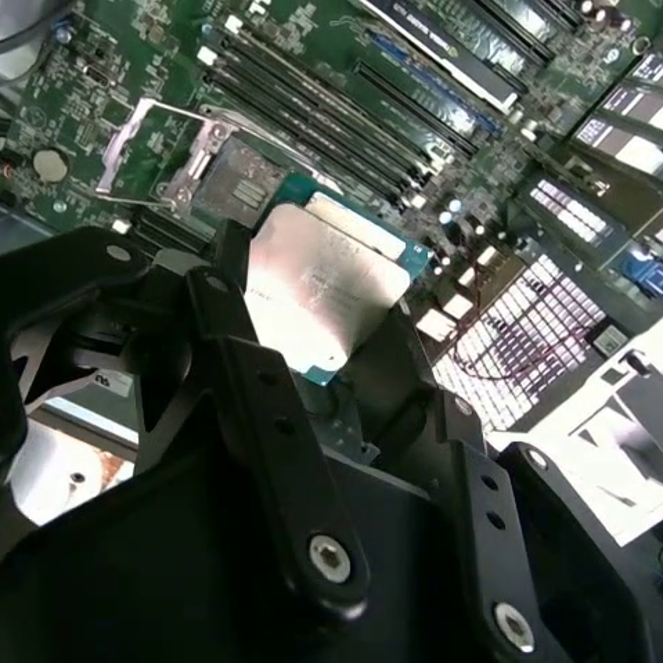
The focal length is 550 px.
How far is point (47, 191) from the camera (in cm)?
35.1
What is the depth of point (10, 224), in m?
0.343
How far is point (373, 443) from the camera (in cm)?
13.3
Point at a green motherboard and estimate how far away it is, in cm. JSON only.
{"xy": [184, 92], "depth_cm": 31.9}
